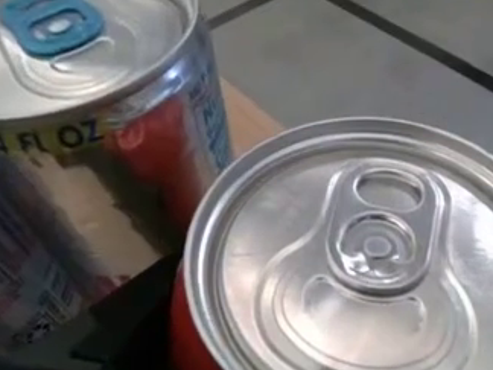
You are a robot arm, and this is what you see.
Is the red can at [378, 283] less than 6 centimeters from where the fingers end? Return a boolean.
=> True
